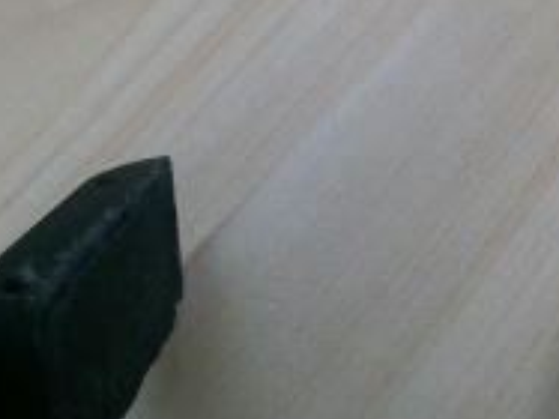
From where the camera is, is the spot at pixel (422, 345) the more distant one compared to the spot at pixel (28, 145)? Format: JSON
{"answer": false}
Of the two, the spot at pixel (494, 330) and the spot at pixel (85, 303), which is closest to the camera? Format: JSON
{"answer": "spot at pixel (85, 303)"}
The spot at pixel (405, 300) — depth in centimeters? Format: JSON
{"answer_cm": 10.4}
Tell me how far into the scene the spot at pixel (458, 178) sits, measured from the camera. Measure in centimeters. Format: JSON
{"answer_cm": 11.1}
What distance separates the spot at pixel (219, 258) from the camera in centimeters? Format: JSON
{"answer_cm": 11.1}
